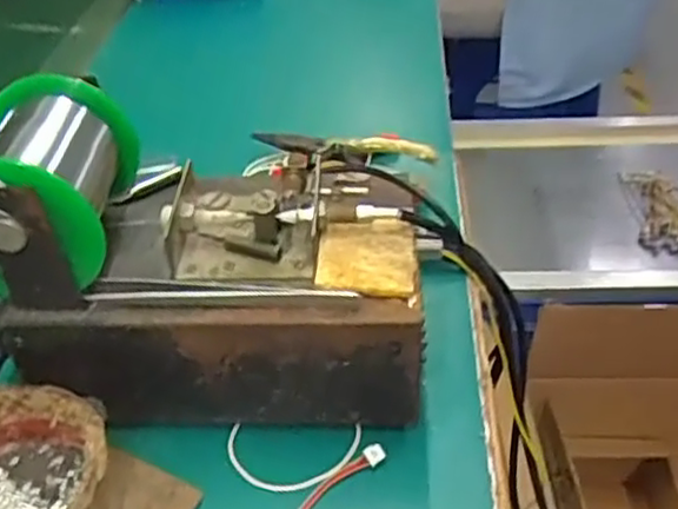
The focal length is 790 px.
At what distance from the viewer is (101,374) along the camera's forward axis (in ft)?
1.118

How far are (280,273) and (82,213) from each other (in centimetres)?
8.8

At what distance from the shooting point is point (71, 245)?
1.023ft

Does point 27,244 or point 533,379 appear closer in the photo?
point 27,244

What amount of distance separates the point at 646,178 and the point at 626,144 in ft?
0.414

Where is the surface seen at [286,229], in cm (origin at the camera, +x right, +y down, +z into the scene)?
(-2.4, -1.2, 36.2)

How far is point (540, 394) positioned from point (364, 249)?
0.820m

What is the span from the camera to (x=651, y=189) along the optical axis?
1.162 meters

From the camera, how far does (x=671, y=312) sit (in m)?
0.969

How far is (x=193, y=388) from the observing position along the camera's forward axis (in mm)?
346

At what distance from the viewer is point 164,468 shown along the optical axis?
1.141 feet

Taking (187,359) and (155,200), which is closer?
(187,359)

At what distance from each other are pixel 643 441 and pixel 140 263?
0.993 m

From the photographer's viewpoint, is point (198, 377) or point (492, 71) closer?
point (198, 377)

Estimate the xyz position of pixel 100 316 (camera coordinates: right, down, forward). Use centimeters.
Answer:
(-10.1, 2.6, 32.8)

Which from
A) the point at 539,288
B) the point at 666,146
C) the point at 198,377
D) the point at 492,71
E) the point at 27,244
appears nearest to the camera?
the point at 27,244

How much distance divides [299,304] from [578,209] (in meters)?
0.966

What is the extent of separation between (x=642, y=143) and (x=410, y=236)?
1.067m

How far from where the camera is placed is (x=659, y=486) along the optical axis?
1.116m

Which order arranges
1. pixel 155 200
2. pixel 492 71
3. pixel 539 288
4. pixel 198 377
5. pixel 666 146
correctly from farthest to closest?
pixel 492 71, pixel 666 146, pixel 539 288, pixel 155 200, pixel 198 377

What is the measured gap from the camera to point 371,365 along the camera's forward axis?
1.100 ft

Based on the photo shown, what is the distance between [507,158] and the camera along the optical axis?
4.246 feet

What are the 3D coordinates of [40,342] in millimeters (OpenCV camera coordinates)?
(-127, 37, 329)
